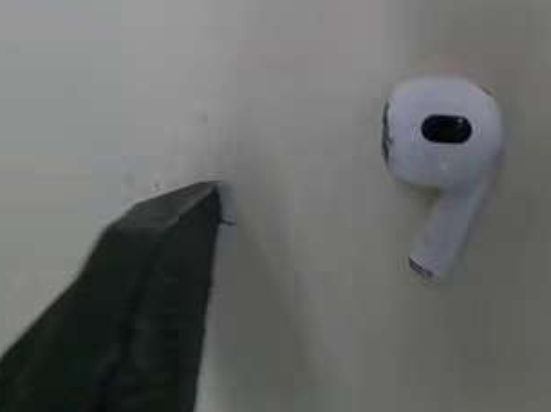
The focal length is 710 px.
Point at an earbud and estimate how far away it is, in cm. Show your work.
Pixel: (443, 147)
Opposite edges: (443, 76), (443, 275)
Size in the image = 275 - 76 = 199 px
Actual size: about 2.9 cm
Depth = focal length * actual size / size in the image = 710 * 2.9 / 199 = 10.3 cm
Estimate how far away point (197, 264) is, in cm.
8.6
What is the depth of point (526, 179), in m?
0.101
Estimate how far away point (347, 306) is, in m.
0.107
